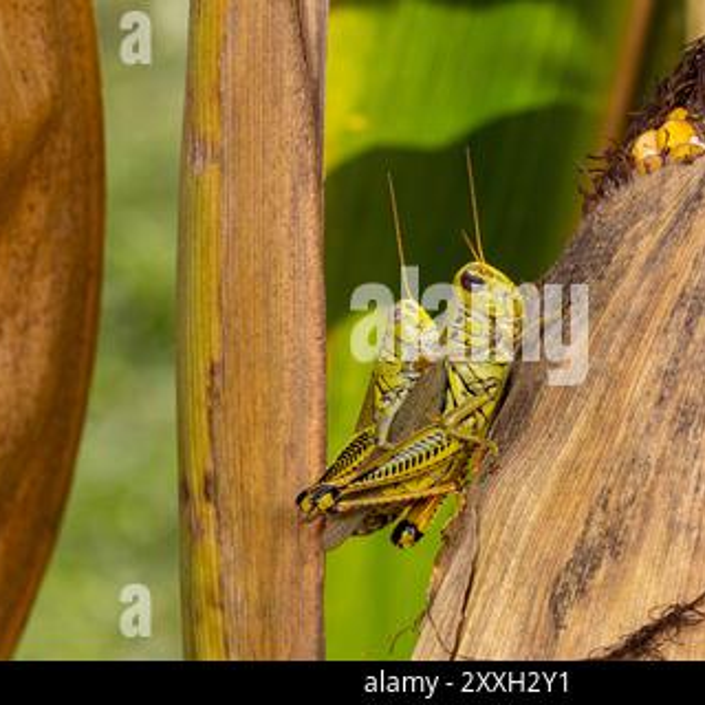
- The mating grasshopper pair @ (426, 406) — real length?
(1) 5.4 centimeters
(2) 3.3 centimeters
(3) 2.1 centimeters
- 1
- Along the viewing direction, how far away is the mating grasshopper pair @ (426, 406)?
(1) 52.0 centimeters
(2) 30.5 centimeters
- 2
